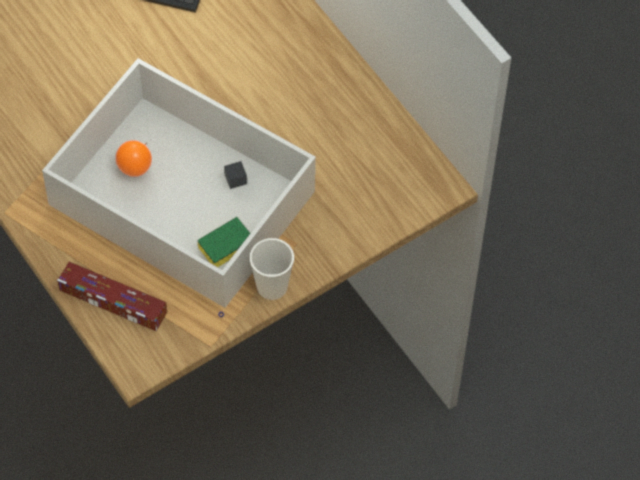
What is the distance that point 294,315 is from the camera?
190.27 inches

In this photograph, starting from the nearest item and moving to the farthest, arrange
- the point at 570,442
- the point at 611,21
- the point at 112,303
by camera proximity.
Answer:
the point at 112,303, the point at 570,442, the point at 611,21

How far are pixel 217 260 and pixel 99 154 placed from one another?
1.112 ft

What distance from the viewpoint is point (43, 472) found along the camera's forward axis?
4.62 m

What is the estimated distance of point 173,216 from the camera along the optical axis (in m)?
3.90

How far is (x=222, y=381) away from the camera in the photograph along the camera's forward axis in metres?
4.74

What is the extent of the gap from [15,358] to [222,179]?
1.05 meters

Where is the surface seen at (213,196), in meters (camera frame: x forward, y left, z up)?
(3.919, 0.200, 0.082)

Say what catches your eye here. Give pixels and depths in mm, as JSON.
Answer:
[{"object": "cup", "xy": [272, 267], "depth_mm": 3819}, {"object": "sponge", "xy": [223, 242], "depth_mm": 3837}]

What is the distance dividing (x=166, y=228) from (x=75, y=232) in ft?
0.56

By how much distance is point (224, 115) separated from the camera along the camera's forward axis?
3.89m

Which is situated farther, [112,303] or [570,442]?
[570,442]

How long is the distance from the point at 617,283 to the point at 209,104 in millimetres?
1389

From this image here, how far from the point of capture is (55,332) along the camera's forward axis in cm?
480.3

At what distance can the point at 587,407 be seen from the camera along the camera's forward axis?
185.91 inches

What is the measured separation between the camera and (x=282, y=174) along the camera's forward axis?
3.94 m

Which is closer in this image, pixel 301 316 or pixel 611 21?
pixel 301 316

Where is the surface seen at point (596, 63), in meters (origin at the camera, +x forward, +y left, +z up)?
(5.205, -0.690, 0.441)
